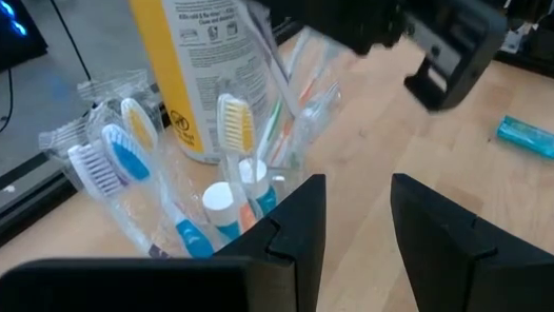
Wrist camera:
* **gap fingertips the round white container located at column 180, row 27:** 205 millimeters
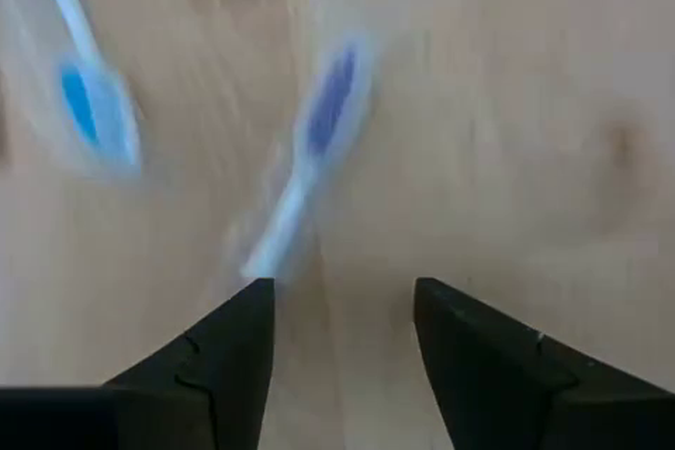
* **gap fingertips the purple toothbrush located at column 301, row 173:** 33 millimeters
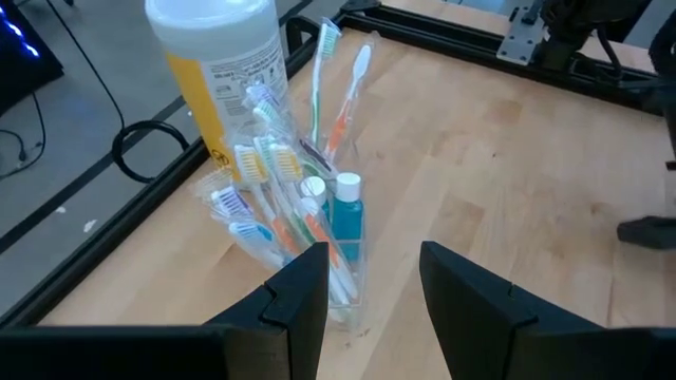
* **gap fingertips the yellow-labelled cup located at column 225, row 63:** 237 millimeters
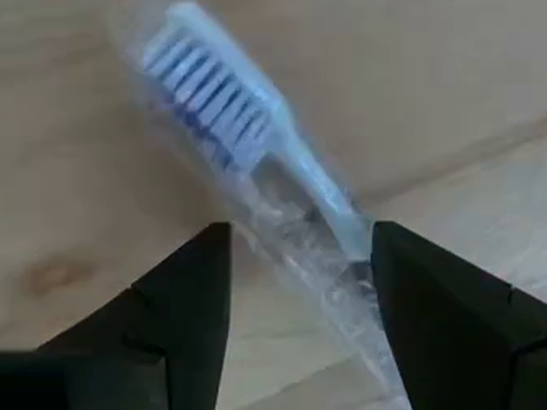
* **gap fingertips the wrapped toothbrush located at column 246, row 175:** 17 millimeters
